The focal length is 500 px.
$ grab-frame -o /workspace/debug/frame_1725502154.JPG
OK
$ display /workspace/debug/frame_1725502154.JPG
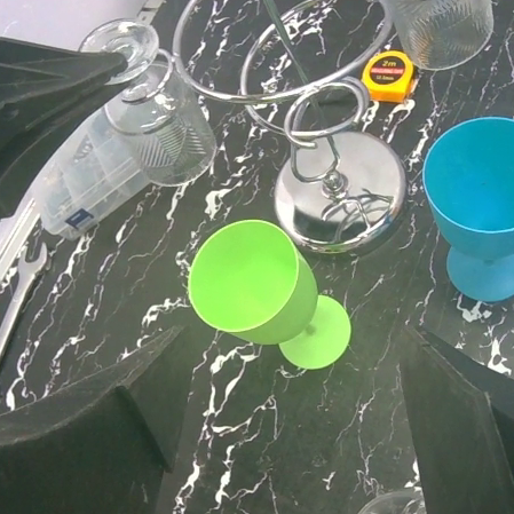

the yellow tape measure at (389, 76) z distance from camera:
0.547 metres.
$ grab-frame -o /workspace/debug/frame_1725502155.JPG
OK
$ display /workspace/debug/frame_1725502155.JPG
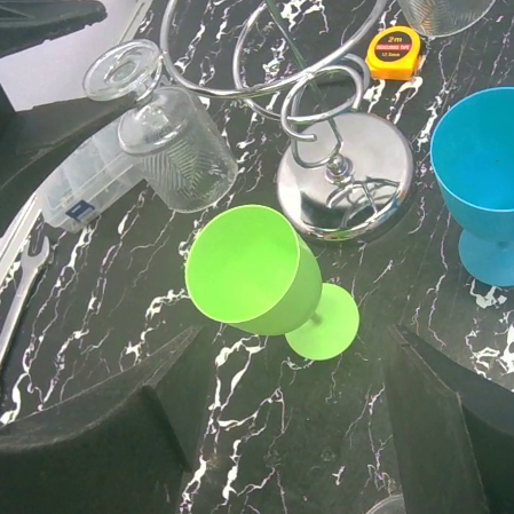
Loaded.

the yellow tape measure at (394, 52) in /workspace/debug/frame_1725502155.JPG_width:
0.056 metres.
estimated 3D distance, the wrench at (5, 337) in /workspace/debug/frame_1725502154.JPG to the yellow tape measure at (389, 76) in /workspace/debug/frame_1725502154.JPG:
0.557 metres.
